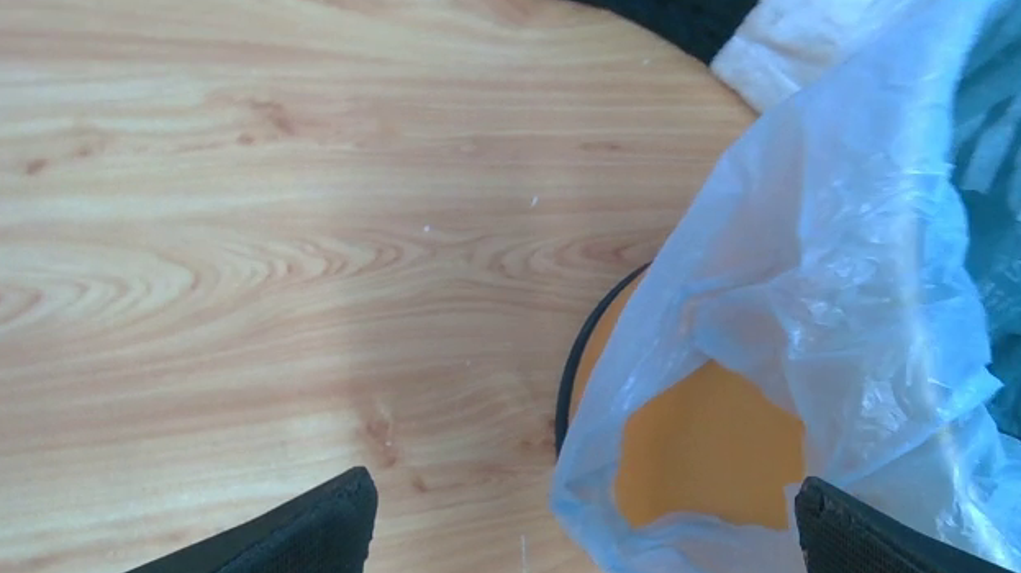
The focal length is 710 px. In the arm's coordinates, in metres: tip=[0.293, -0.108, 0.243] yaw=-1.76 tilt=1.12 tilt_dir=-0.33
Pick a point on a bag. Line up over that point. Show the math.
Bag: pixel (820, 287)
Going straight down, the gripper lands at: (463, 518)
Offset right in the image: about 0.044 m
Offset up in the image: about 0.040 m
Image right, in the arm's axes = (cos(yaw), sin(yaw)) = (cos(-1.76), sin(-1.76)) = (-0.188, -0.982)
Image up, in the arm's axes = (-sin(yaw), cos(yaw)) = (0.982, -0.188)
Move = offset right * image right + offset up * image up = 0.044 * (-0.188, -0.982) + 0.040 * (0.982, -0.188) = (0.031, -0.051) m
New position = tip + move = (0.293, -0.108) + (0.031, -0.051) = (0.324, -0.159) m
Distance to move = sqrt(0.031^2 + (-0.051)^2) = 0.060 m
Lined up already (within 0.02 m)? 0.060 >= 0.02, so no
